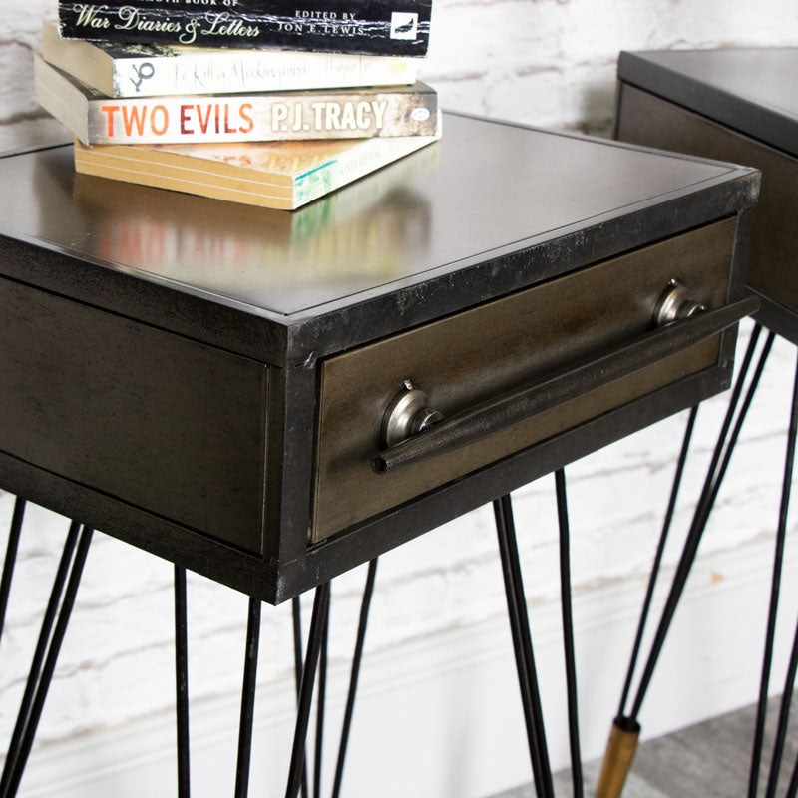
* **width across the black metal leg at (702, 514):** 1 cm
* **distance from camera to the drawer front at (506, 365):** 89 cm
* **object length the white book at (212, 68):** 18 cm
* **further back: the white book at (212, 68) or the black metal leg at (702, 514):** the black metal leg
